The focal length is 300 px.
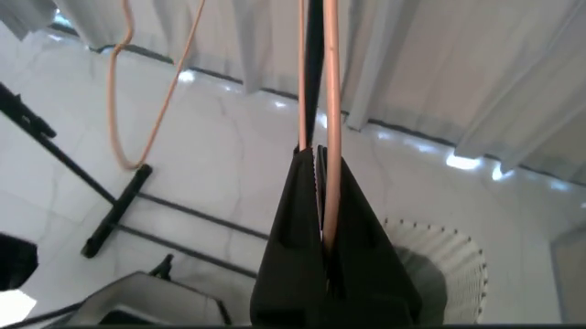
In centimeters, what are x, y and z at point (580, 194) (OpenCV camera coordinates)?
(125.6, 12.9, 124.6)

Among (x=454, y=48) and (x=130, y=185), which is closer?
(x=454, y=48)

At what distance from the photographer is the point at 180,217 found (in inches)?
45.62

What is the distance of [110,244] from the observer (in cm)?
109.6

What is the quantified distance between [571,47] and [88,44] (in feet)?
6.860

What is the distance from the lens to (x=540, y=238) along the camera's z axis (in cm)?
115.2

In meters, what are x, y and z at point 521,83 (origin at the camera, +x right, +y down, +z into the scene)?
(0.795, -0.276, 0.993)

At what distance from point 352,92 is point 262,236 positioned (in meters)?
0.711

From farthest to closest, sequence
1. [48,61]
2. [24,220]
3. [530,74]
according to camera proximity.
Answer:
[48,61] → [24,220] → [530,74]

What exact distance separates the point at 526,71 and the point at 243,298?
3.966ft

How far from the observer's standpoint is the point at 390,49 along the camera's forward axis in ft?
3.393

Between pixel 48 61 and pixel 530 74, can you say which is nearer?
pixel 530 74

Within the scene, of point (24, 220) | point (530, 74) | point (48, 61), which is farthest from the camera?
point (48, 61)

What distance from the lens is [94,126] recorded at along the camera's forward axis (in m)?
1.385

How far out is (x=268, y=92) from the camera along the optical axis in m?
1.497

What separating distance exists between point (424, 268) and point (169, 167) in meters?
1.041

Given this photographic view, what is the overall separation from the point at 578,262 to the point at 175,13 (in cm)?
189.4

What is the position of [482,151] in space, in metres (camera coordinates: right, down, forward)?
(0.836, -0.056, 1.264)

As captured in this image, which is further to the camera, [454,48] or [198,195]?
[198,195]

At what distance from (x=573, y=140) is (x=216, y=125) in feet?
4.817

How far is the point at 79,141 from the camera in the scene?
52.65 inches

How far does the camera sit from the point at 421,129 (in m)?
1.339

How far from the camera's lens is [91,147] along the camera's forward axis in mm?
1321
